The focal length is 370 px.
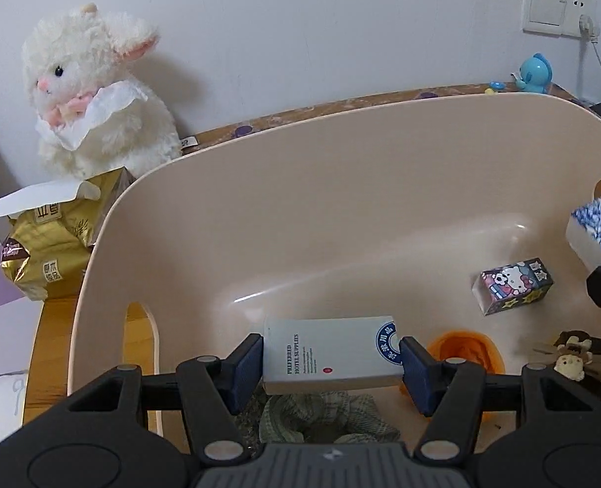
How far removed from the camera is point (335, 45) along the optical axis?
41.5cm

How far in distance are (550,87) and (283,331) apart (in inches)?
22.94

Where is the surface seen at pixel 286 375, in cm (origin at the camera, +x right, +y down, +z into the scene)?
(-0.6, 5.2, 14.0)

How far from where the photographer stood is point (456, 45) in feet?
1.410

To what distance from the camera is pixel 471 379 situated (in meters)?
0.086

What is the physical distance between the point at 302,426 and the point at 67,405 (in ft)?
0.378

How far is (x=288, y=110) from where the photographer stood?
46.9cm

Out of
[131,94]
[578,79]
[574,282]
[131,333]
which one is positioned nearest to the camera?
[574,282]

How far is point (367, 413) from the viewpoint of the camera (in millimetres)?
170

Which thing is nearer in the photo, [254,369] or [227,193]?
[254,369]

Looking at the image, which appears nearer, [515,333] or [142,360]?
[515,333]

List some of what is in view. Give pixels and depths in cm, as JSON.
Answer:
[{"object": "beige tub", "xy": [382, 170], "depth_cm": 22.3}, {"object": "white box", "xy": [332, 355], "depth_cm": 14.4}, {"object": "green checked cloth", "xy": [327, 419], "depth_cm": 16.5}, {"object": "white plush lamb", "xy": [91, 91], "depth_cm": 29.1}, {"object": "open box", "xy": [49, 249], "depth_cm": 27.4}, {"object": "cartoon carton", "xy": [513, 285], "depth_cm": 20.8}]

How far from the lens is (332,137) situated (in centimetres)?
20.2

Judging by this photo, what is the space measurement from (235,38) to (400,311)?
0.357 metres

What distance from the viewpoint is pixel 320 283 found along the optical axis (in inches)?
10.30

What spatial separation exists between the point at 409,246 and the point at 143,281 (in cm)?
18.5

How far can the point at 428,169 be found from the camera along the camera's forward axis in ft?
0.748

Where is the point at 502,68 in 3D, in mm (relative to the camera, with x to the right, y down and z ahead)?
(304, -276, 460)
